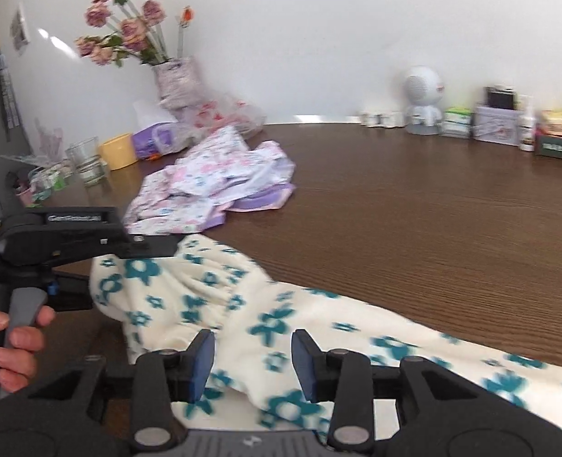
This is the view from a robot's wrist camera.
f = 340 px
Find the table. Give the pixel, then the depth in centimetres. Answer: [459, 229], 31.1 cm
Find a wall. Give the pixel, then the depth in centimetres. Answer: [322, 15], 65.7 cm
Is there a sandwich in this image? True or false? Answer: False
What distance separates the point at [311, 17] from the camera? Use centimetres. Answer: 67.2 cm
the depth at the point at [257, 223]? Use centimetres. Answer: 39.2 cm
